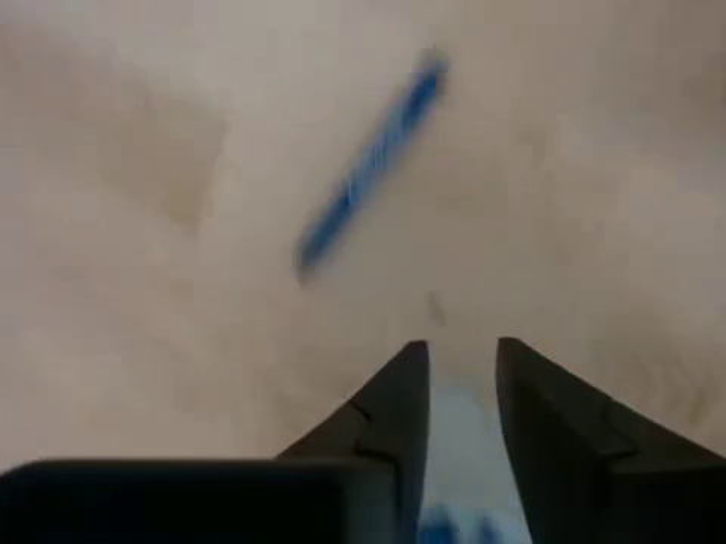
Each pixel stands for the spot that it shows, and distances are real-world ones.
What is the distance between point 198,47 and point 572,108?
12.7 centimetres

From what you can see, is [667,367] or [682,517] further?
[667,367]

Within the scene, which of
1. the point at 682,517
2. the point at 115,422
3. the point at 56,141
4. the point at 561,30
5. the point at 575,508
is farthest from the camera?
the point at 115,422

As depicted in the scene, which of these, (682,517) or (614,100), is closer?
(682,517)

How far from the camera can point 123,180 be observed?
7.19 inches

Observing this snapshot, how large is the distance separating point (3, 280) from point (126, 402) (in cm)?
6.4

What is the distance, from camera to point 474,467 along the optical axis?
0.205 m

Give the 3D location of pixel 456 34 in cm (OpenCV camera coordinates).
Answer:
(3.1, -7.9, 15.9)

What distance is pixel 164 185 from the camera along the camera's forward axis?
0.597ft

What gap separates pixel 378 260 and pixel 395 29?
0.079 metres

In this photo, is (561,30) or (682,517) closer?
(682,517)

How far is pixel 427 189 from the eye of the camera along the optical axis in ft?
0.571

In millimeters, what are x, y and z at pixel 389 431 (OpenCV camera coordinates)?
(4, 21, 64)

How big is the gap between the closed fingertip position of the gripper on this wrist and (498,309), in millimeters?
82

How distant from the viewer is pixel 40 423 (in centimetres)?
21.4

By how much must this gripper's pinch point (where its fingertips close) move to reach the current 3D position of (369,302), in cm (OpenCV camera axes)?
(-1.9, -0.7, 8.0)

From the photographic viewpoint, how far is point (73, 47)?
171 millimetres

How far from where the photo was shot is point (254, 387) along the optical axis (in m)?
0.202

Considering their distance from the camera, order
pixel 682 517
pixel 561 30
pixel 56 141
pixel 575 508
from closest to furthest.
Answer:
pixel 682 517 < pixel 575 508 < pixel 561 30 < pixel 56 141

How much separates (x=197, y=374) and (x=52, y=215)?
3.08 inches

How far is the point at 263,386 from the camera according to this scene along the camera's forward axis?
7.93 inches

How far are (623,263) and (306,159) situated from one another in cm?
12.3

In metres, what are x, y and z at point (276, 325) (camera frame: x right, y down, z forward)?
(-0.033, 0.021, 0.194)

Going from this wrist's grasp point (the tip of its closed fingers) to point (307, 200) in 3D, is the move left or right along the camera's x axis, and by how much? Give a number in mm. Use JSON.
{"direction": "left", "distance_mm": 41}

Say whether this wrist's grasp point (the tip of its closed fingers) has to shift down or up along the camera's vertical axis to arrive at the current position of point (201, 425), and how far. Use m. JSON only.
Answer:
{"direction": "down", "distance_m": 0.045}

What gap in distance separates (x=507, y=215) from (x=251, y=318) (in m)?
0.104

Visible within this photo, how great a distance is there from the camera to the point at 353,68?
0.165 m
